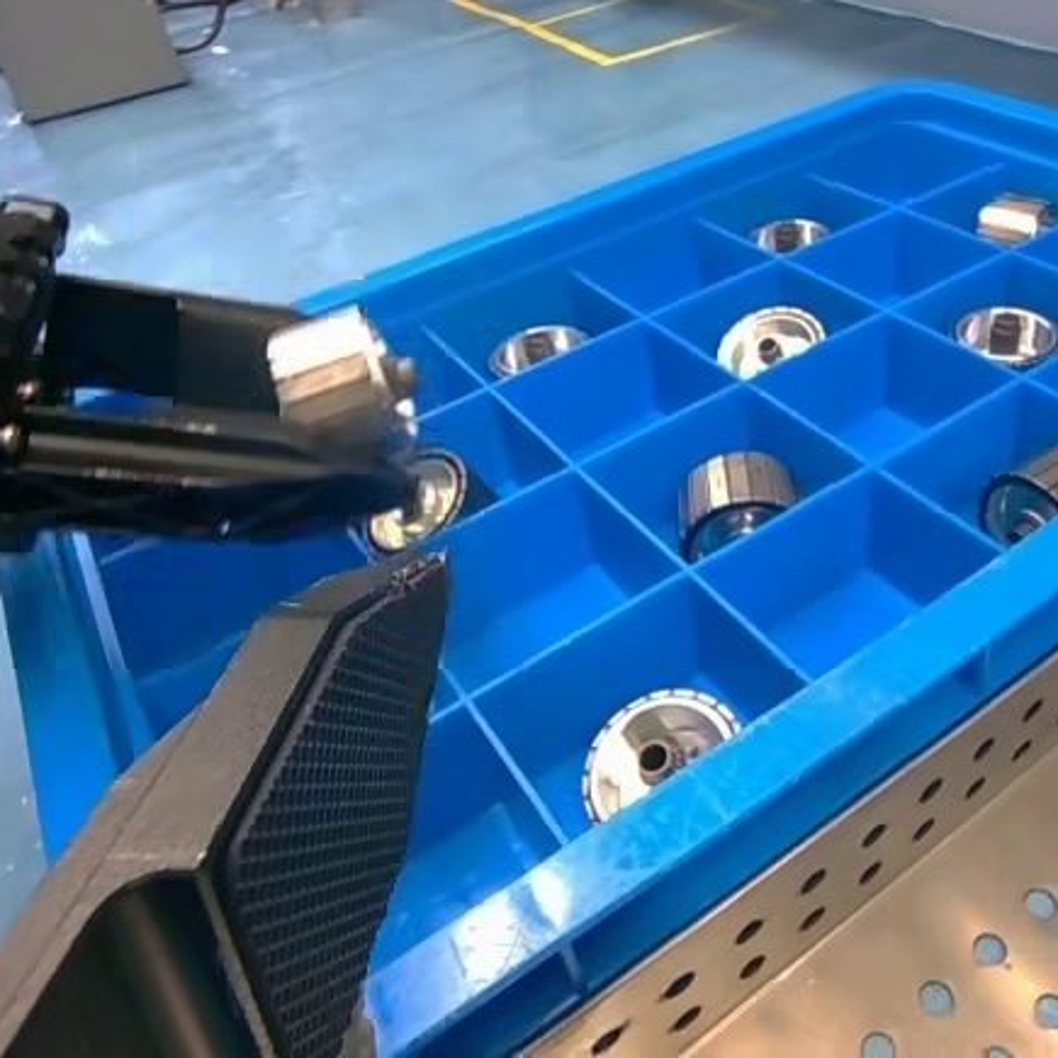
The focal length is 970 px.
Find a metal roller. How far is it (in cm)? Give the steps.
Location: (735, 492)
Edges: (680, 522), (783, 467)
Size in pixels = √((783 - 680)² + (522 - 467)²) = 117 px
True size ≈ 3.3 cm
Depth = focal length · true size / size in pixels = 970 · 3.3 / 117 = 27.4 cm
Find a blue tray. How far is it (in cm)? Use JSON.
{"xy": [859, 621], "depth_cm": 26.2}
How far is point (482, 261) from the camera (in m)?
0.35
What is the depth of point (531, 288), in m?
0.36
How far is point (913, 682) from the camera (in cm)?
17.5
